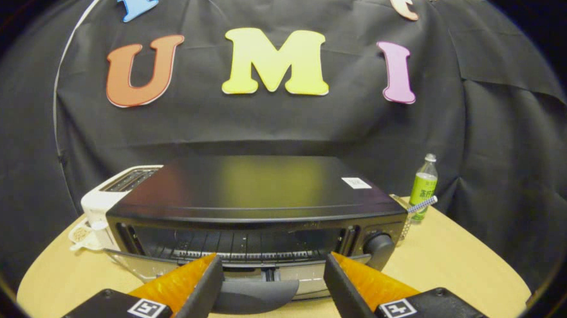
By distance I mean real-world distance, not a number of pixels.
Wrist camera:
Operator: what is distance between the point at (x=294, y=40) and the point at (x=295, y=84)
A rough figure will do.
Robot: 20 centimeters
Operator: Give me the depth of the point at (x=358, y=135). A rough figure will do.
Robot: 68 centimeters
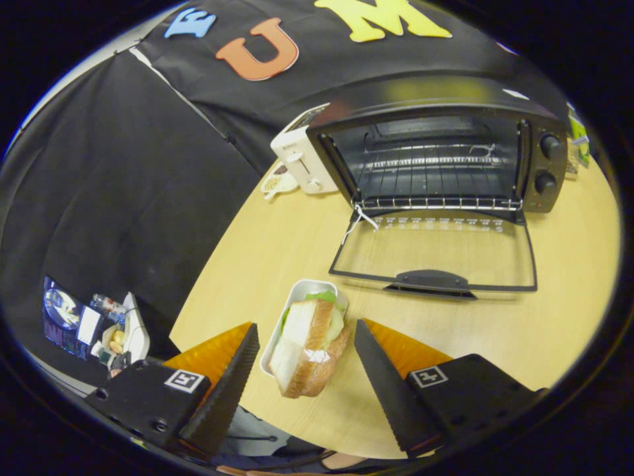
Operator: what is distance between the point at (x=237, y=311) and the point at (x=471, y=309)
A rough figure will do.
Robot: 35 centimeters
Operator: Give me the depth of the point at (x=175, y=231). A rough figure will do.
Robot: 73 centimeters
